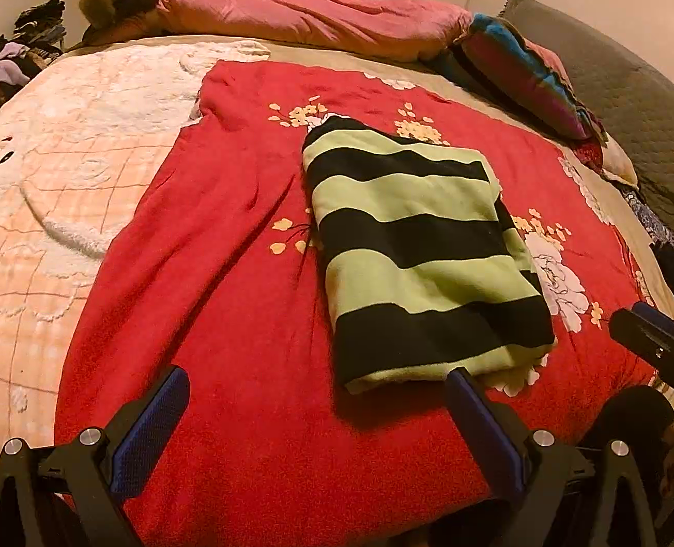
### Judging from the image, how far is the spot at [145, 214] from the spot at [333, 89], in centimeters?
roughly 39.1 centimeters

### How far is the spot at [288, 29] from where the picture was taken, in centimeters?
roughly 65.1 centimeters

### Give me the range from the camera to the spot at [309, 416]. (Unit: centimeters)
roughly 18.9 centimeters

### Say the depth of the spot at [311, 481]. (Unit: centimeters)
roughly 16.5 centimeters

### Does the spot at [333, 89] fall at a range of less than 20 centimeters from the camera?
no

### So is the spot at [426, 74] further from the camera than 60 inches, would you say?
no

